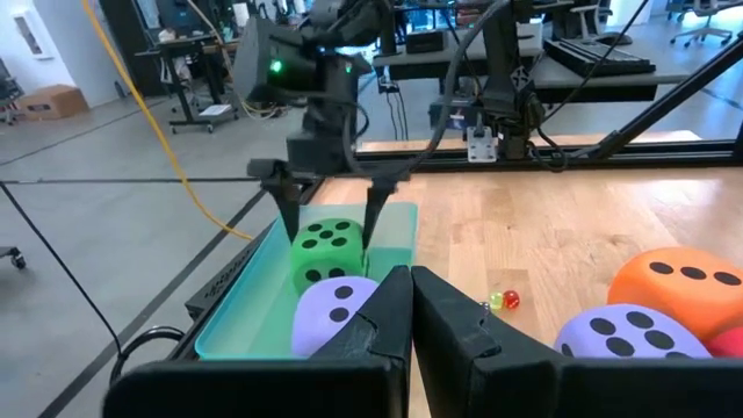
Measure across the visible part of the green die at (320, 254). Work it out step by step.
Physical span ≈ 8.4 cm
Opposite edges: (290, 263), (361, 242)
Apparent span = √((361 − 290)² + (263 − 242)²) = 74 px
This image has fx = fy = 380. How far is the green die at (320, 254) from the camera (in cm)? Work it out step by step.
Distance from the camera = focal length × physical span / apparent span = 380 × 8.4 / 74 = 43.1 cm
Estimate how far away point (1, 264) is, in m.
2.313
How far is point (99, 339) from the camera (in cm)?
166.4
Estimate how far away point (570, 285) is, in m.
0.427
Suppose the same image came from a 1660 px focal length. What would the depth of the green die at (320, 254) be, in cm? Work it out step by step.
Distance from the camera = focal length × physical span / apparent span = 1660 × 8.4 / 74 = 188.4 cm
